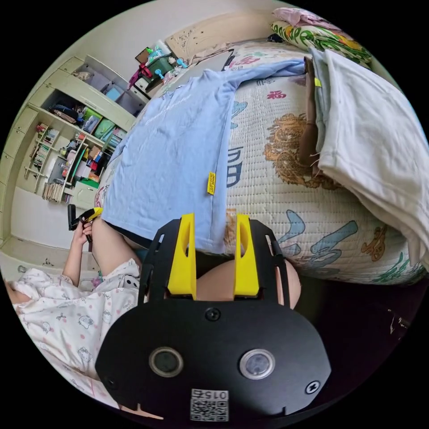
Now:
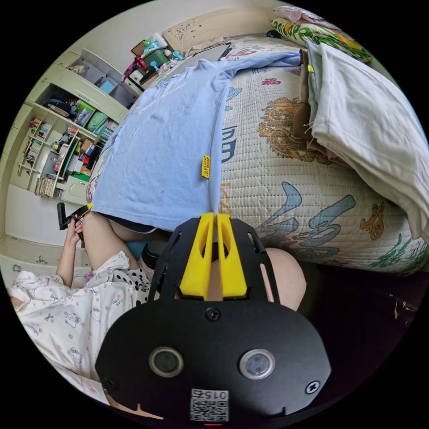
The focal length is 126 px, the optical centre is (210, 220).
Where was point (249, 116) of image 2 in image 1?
[254, 136]
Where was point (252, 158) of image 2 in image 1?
[257, 184]
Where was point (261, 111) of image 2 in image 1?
[267, 131]
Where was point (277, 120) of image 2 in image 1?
[283, 141]
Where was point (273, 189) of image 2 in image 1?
[278, 217]
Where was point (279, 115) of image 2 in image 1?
[286, 135]
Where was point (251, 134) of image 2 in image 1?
[257, 157]
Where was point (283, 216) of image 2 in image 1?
[286, 242]
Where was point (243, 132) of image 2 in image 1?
[249, 154]
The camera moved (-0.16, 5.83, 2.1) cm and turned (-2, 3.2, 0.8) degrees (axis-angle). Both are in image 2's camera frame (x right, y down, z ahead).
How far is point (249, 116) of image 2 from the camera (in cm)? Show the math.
Same point in image 1: (254, 136)
Lens distortion: too large to triangulate
Estimated depth ≈ 36.5 cm
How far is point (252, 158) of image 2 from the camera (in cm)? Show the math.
Same point in image 1: (257, 184)
Lens distortion: too large to triangulate
Estimated depth ≈ 33.5 cm
